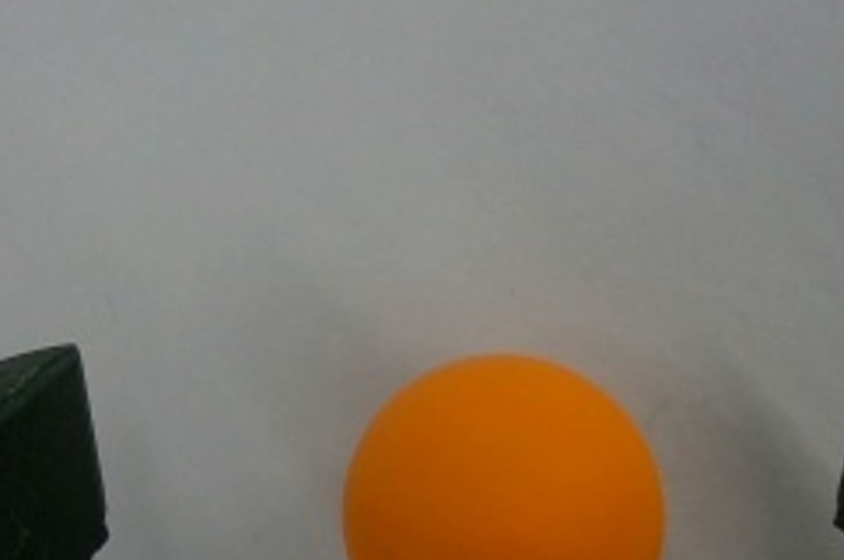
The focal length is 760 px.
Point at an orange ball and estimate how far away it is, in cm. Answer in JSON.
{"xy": [506, 512], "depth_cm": 8.8}
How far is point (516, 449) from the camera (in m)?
0.088
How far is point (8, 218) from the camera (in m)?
0.136
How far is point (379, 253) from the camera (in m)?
0.126
